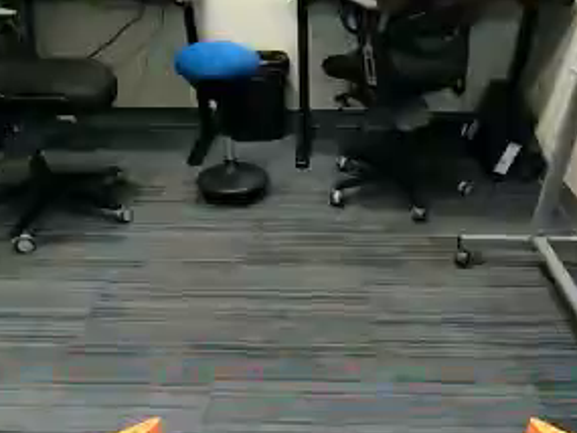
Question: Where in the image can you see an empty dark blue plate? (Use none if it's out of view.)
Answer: none

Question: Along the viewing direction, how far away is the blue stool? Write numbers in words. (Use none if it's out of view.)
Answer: One hundred ninety-three centimetres

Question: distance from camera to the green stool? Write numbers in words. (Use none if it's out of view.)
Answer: none

